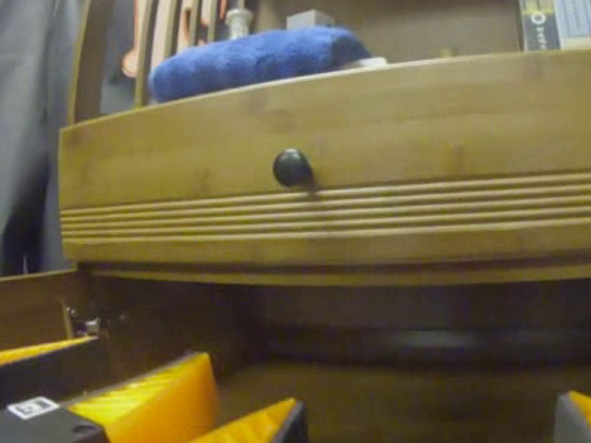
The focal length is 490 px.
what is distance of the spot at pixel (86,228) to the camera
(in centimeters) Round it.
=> 42
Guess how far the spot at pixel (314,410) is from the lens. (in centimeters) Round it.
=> 55
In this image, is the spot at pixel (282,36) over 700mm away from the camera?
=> no
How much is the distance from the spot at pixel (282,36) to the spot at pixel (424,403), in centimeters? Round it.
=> 49
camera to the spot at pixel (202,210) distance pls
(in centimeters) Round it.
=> 36
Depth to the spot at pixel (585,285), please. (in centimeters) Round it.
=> 60
